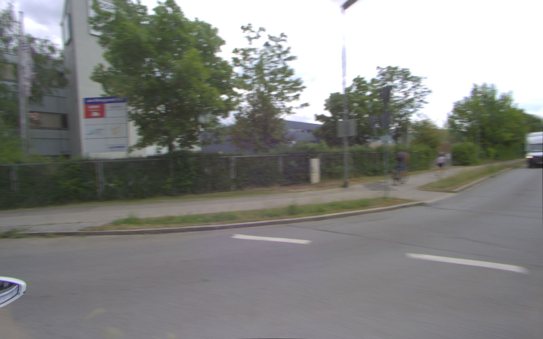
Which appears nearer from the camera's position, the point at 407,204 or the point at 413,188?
the point at 407,204

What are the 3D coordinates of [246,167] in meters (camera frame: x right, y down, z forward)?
(-1.33, -0.35, 14.78)

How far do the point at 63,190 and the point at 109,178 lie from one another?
1.77 meters

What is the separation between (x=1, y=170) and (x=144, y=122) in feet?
19.4

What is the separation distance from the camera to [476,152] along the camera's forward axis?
34056 mm

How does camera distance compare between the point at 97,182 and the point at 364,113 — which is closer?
the point at 97,182

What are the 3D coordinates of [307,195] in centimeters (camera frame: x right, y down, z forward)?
(145, 81, 1134)

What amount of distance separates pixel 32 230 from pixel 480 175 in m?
22.3

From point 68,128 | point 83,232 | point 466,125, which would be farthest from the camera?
point 466,125

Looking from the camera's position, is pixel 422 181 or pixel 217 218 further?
pixel 422 181

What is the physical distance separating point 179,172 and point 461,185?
13344 millimetres

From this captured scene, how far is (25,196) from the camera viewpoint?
36.6 ft

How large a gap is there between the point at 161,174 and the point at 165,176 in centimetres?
20

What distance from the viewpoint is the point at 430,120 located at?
28889 mm

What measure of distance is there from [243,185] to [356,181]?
24.3ft

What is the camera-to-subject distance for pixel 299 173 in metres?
16.8

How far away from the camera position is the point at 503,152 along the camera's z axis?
1907 inches

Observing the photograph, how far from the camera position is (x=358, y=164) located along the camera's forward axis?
19.6 metres

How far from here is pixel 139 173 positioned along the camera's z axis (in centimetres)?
1232

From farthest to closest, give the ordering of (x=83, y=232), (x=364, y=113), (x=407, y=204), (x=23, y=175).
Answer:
1. (x=364, y=113)
2. (x=23, y=175)
3. (x=407, y=204)
4. (x=83, y=232)

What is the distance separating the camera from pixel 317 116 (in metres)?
23.2

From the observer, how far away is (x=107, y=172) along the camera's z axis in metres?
12.0

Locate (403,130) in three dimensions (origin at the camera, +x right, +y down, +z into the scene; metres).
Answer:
(11.93, -3.82, 25.09)
